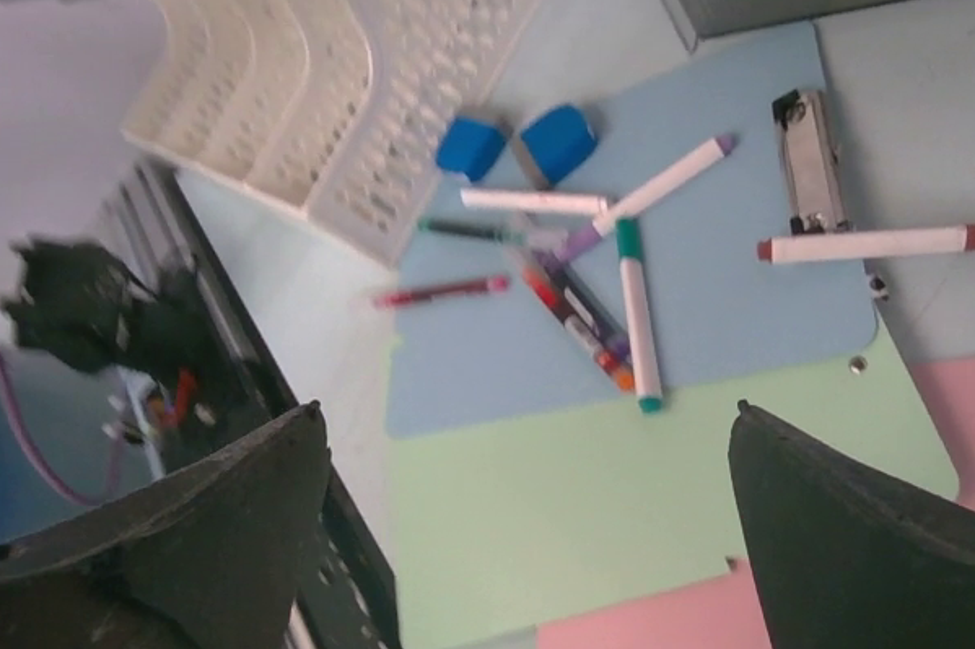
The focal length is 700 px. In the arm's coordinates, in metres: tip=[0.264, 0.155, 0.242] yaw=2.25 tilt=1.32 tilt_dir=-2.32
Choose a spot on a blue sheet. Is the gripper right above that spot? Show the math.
Blue sheet: pixel (487, 365)
Where the gripper would land: (763, 530)
Error right in the image ≈ -0.160 m
Error up in the image ≈ 0.112 m
Image right, in the arm's axes = (cos(yaw), sin(yaw)) = (cos(2.25), sin(2.25)) = (-0.628, 0.778)
Image up, in the arm's axes = (-sin(yaw), cos(yaw)) = (-0.778, -0.628)
Move = error right * image right + error up * image up = -0.160 * (-0.628, 0.778) + 0.112 * (-0.778, -0.628) = (0.013, -0.195) m
Target = tip + move = (0.264, 0.155) + (0.013, -0.195) = (0.277, -0.040) m
Distance to move = sqrt(0.013^2 + (-0.195)^2) = 0.195 m
Lined up (within 0.02 m)? 0.195 >= 0.02, so no
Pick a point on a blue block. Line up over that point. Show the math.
Blue block: pixel (560, 140)
Where the gripper would land: (763, 530)
Error right in the image ≈ -0.096 m
Error up in the image ≈ 0.251 m
Image right, in the arm's axes = (cos(yaw), sin(yaw)) = (cos(2.25), sin(2.25)) = (-0.628, 0.778)
Image up, in the arm's axes = (-sin(yaw), cos(yaw)) = (-0.778, -0.628)
Move = error right * image right + error up * image up = -0.096 * (-0.628, 0.778) + 0.251 * (-0.778, -0.628) = (-0.135, -0.232) m
Target = tip + move = (0.264, 0.155) + (-0.135, -0.232) = (0.129, -0.077) m
Distance to move = sqrt((-0.135)^2 + (-0.232)^2) = 0.268 m
Already lined up (within 0.02 m)? 0.268 >= 0.02, so no
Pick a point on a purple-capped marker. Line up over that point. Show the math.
Purple-capped marker: pixel (718, 145)
Where the gripper would land: (763, 530)
Error right in the image ≈ 0.004 m
Error up in the image ≈ 0.213 m
Image right, in the arm's axes = (cos(yaw), sin(yaw)) = (cos(2.25), sin(2.25)) = (-0.628, 0.778)
Image up, in the arm's axes = (-sin(yaw), cos(yaw)) = (-0.778, -0.628)
Move = error right * image right + error up * image up = 0.004 * (-0.628, 0.778) + 0.213 * (-0.778, -0.628) = (-0.168, -0.131) m
Target = tip + move = (0.264, 0.155) + (-0.168, -0.131) = (0.096, 0.024) m
Distance to move = sqrt((-0.168)^2 + (-0.131)^2) = 0.213 m
Already lined up (within 0.02 m)? 0.213 >= 0.02, so no
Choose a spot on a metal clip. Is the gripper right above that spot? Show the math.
Metal clip: pixel (800, 113)
Where the gripper would land: (763, 530)
Error right in the image ≈ 0.049 m
Error up in the image ≈ 0.219 m
Image right, in the arm's axes = (cos(yaw), sin(yaw)) = (cos(2.25), sin(2.25)) = (-0.628, 0.778)
Image up, in the arm's axes = (-sin(yaw), cos(yaw)) = (-0.778, -0.628)
Move = error right * image right + error up * image up = 0.049 * (-0.628, 0.778) + 0.219 * (-0.778, -0.628) = (-0.201, -0.099) m
Target = tip + move = (0.264, 0.155) + (-0.201, -0.099) = (0.063, 0.056) m
Distance to move = sqrt((-0.201)^2 + (-0.099)^2) = 0.224 m
Lined up (within 0.02 m)? 0.224 >= 0.02, so no
